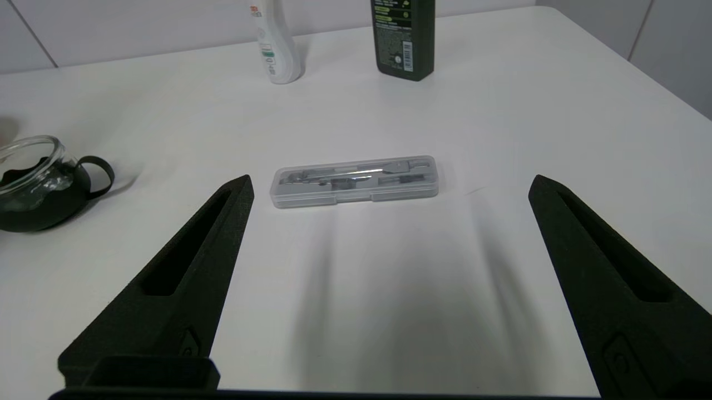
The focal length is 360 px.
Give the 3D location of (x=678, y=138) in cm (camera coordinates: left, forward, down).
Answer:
(-27.5, 30.4, -5.5)

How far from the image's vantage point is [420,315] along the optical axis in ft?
0.716

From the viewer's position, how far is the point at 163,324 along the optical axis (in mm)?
72

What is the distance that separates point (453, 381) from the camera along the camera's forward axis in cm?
19.1

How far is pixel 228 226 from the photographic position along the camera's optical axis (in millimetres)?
105

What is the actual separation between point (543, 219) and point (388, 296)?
5.04 inches

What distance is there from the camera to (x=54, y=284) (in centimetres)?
26.9

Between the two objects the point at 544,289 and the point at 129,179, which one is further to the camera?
the point at 129,179

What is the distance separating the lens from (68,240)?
0.986 ft

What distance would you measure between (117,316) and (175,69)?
1.883 feet

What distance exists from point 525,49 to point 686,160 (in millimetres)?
239

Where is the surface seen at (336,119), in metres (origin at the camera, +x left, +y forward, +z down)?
(0.022, 0.391, -0.090)

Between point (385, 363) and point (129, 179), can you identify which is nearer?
point (385, 363)

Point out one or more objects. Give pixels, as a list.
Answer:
- clear plastic tool case [354, 180]

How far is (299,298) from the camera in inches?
9.32

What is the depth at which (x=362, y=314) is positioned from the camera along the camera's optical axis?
224mm

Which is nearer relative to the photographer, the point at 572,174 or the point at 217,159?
the point at 572,174

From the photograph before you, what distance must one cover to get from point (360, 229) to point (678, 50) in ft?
2.016
